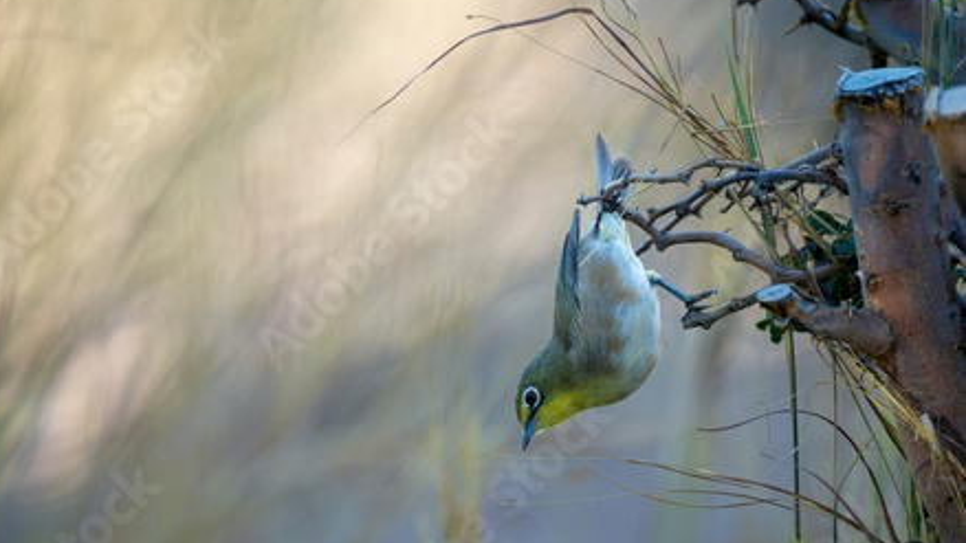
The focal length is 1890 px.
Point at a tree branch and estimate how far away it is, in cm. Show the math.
Position in the image: (828, 319)
Endpoints: (755, 293), (892, 344)
Size in the image = √((892 − 755)² + (344 − 293)²) = 146 px
Actual size ≈ 5.0 cm
Distance from the camera = focal length × actual size / size in the image = 1890 × 5.0 / 146 = 64.7 cm
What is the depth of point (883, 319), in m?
0.665
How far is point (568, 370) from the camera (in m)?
0.931
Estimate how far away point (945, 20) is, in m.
0.707
